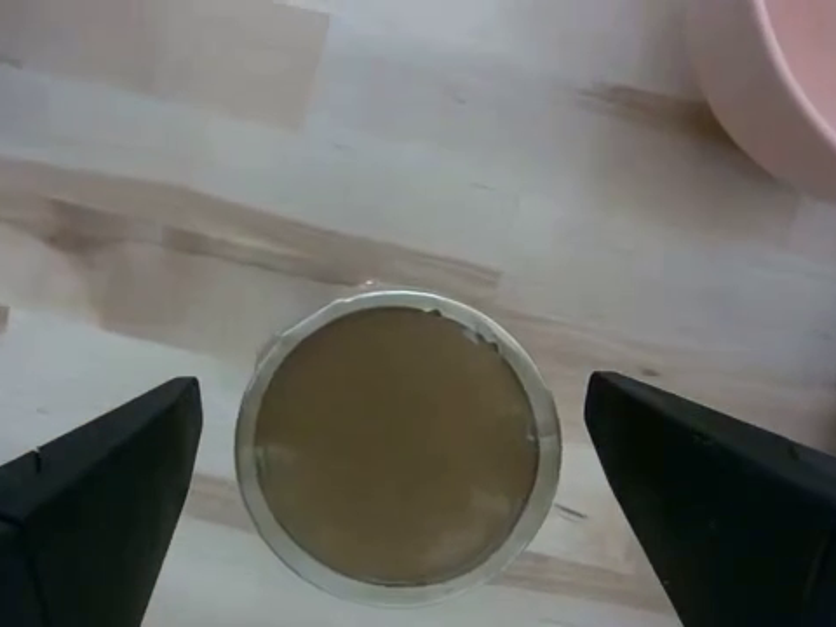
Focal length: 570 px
fingertip-to-pink bowl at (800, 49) lateral offset: right by 14.4 centimetres
the pink bowl approach depth from the jaw tips: 11.8 centimetres
